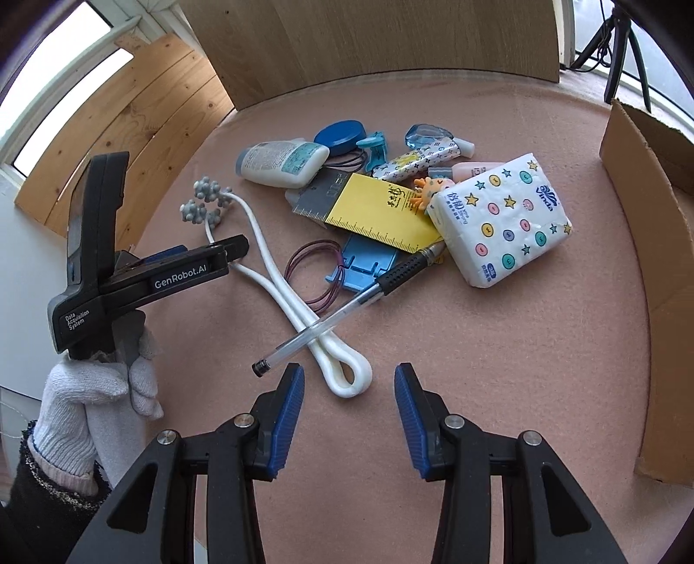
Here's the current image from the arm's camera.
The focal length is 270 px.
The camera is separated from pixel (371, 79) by 27.1 centimetres.
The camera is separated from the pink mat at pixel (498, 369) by 11.9 centimetres.
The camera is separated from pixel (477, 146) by 17.2 centimetres.
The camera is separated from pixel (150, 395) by 14.0 centimetres.
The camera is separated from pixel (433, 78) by 23.0 centimetres.
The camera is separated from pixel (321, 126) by 25.1 centimetres.
